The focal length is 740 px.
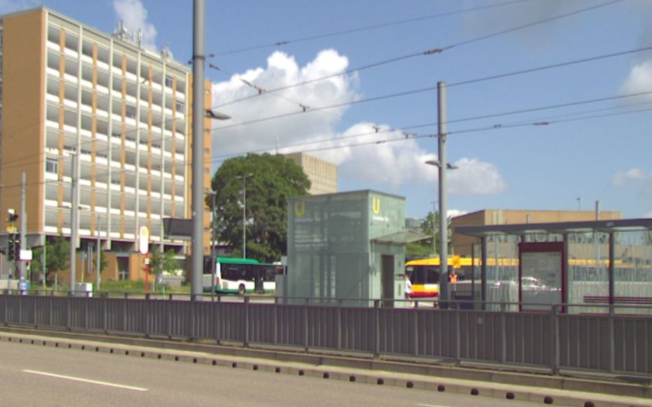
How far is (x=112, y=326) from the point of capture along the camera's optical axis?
620 inches

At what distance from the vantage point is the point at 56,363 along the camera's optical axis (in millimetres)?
12779

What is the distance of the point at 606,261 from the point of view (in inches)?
801

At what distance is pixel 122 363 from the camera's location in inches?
509

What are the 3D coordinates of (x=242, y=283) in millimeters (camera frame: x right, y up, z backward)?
(-7442, -6943, -65116)

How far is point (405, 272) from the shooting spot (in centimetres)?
2761

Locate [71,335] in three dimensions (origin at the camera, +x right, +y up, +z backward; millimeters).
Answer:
(-5820, -2923, -16476)

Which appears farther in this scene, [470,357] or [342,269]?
[342,269]

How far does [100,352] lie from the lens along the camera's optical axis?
1496 centimetres

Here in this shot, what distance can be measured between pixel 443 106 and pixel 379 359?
1320 centimetres

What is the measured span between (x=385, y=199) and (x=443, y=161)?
3.96 metres

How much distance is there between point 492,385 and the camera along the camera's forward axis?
998 centimetres

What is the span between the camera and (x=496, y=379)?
34.0 feet

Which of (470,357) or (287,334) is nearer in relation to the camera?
(470,357)

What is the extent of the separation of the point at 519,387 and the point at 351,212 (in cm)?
1590

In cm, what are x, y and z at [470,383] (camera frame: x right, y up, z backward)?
(195, -240, -1014)

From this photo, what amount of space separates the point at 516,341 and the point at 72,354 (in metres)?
8.87

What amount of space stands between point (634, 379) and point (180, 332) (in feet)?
27.5

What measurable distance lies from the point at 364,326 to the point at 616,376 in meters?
3.79

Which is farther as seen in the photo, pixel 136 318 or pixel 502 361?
pixel 136 318

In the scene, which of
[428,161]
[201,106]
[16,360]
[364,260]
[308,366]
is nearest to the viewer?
[308,366]

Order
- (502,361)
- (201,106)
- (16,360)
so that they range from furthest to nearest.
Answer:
(201,106) → (16,360) → (502,361)

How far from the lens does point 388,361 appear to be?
1149cm
